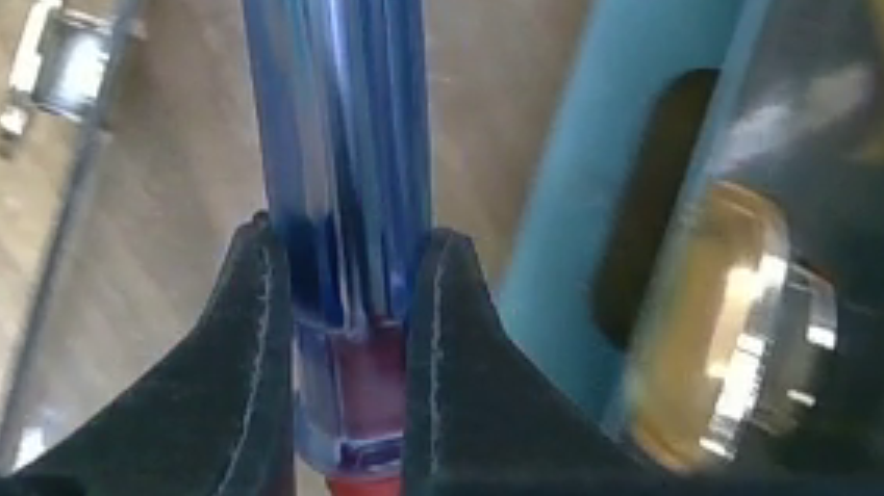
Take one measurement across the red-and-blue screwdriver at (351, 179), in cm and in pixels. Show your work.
Real size ≈ 1.8 cm
Endpoints: (268, 186), (430, 173)
Apparent size = √((430 - 268)² + (186 - 173)²) = 163 px
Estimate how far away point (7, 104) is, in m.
0.263
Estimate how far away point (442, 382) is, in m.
0.096
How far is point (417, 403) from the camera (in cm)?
9.2
